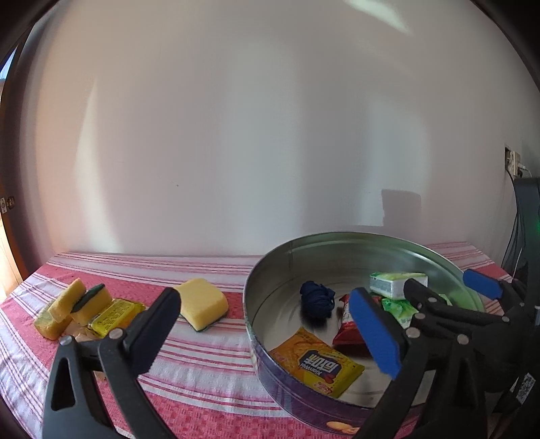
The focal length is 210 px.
quick q: pixel (330, 188) farther from cam than the yellow foil packet at pixel (114, 315)?

yes

Do you see a yellow snack pack anywhere?

yes

Give the pixel coordinates of a yellow sponge.

(202, 302)

